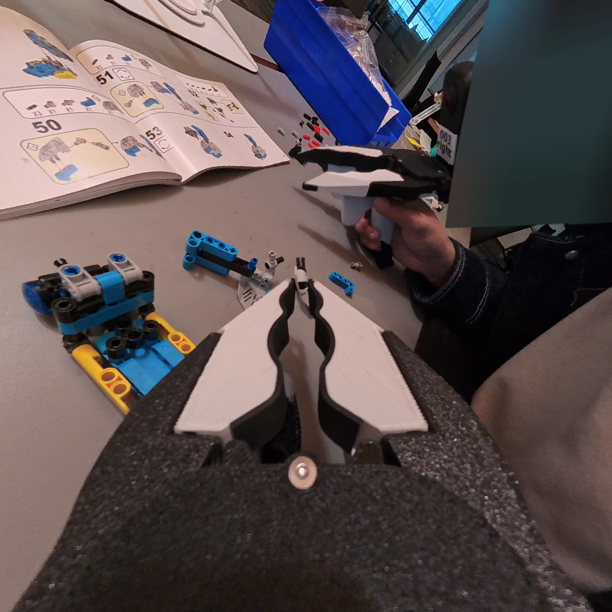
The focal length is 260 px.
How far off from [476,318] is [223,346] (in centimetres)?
37.1

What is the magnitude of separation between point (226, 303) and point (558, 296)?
344 mm

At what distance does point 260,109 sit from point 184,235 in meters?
0.28

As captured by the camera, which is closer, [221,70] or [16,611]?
[16,611]

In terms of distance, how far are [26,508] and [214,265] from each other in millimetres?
143

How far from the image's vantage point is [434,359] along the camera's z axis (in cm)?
30.1

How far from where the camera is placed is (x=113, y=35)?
0.802ft

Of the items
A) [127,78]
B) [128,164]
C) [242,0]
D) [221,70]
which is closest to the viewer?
[128,164]

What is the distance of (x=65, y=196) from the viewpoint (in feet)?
0.48

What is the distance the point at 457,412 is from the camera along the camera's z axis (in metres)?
0.07

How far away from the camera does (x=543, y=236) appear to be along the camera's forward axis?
0.29 m

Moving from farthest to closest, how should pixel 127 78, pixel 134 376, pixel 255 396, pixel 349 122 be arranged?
pixel 349 122
pixel 127 78
pixel 134 376
pixel 255 396

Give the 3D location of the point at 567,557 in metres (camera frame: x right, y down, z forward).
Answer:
(0.199, 0.191, 0.196)

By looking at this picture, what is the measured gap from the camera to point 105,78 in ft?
0.66

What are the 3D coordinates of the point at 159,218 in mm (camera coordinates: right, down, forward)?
(-106, -63, 185)

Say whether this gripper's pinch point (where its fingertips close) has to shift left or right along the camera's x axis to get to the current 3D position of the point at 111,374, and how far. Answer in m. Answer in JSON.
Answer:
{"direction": "left", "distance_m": 0.086}

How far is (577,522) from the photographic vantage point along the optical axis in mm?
197

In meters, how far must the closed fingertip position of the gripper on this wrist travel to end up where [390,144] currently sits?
0.60

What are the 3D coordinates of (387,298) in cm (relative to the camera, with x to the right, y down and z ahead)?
(10.7, -1.0, 34.0)

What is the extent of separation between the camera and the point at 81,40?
217mm

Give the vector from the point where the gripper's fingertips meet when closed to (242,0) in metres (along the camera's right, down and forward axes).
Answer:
(-0.645, -3.085, 2.450)

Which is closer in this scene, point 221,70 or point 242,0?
point 221,70

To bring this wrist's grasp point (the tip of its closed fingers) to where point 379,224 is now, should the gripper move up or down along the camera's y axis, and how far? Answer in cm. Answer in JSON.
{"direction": "up", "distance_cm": 8.7}

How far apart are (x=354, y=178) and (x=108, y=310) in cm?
23.2

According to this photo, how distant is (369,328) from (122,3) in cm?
42.9

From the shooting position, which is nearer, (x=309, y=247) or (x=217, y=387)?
(x=217, y=387)

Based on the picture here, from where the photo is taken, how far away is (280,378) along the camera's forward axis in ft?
0.25
